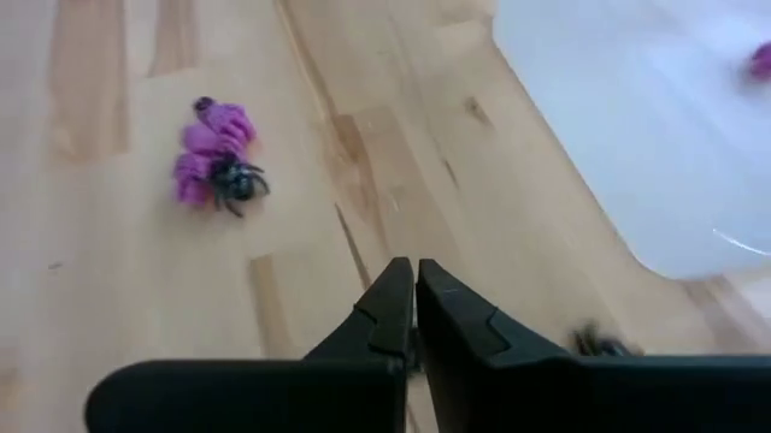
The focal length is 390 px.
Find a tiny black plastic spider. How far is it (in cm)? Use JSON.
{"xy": [236, 182], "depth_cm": 17.2}
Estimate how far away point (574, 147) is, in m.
0.190
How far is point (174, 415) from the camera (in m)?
0.036
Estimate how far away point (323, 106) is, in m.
0.206
